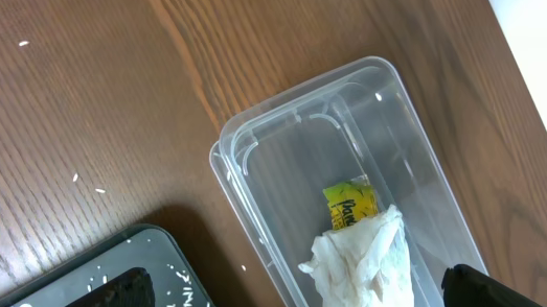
Question: depth of the spot at (x=282, y=304)
Answer in cm. Round it. Reply in plain English.
Answer: The spot at (x=282, y=304) has a depth from the camera of 31 cm.

Question: What is the distance between the camera and the spot at (x=12, y=298)? Answer in cm. Round it. Reply in plain English.
Answer: Relative to the camera, the spot at (x=12, y=298) sits at a depth of 27 cm.

Question: how about the spot at (x=504, y=25), is it farther than 60 cm from the camera
Reply YES or NO.
Answer: NO

Question: By what amount is the spot at (x=419, y=127) deeper than the spot at (x=207, y=215)? Answer in cm. Round it. Reply in plain English.
Answer: Subtracting the depth of the spot at (x=207, y=215) from that of the spot at (x=419, y=127) gives 5 cm.

Question: From this vantage point, how far off is the spot at (x=391, y=300)? Answer in cm. Round it. Reply in plain English.
Answer: From the viewpoint of this photo, the spot at (x=391, y=300) is 30 cm away.

Question: Guess how far the spot at (x=283, y=284) is from the lens. Answer in cm. Round it. Reply in plain English.
Answer: The spot at (x=283, y=284) has a depth from the camera of 31 cm.

